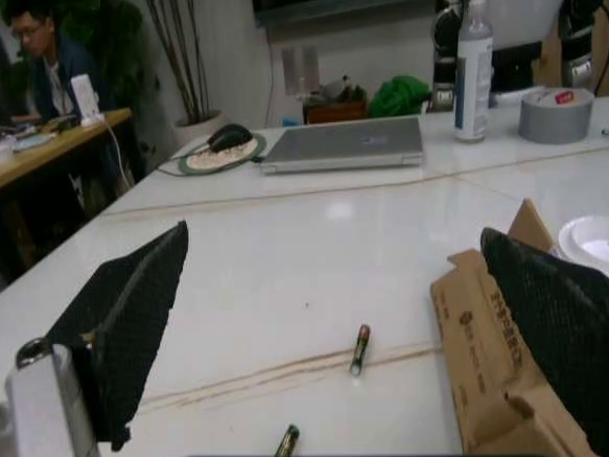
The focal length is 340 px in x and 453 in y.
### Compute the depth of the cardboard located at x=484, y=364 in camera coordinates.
Measured from the camera, the cardboard located at x=484, y=364 is 26.2cm away.

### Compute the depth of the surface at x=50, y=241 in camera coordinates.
Measured from the camera, the surface at x=50, y=241 is 215.9cm away.

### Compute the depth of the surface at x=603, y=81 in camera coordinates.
Measured from the camera, the surface at x=603, y=81 is 179.6cm away.

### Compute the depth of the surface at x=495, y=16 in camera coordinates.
Measured from the camera, the surface at x=495, y=16 is 76.8cm away.

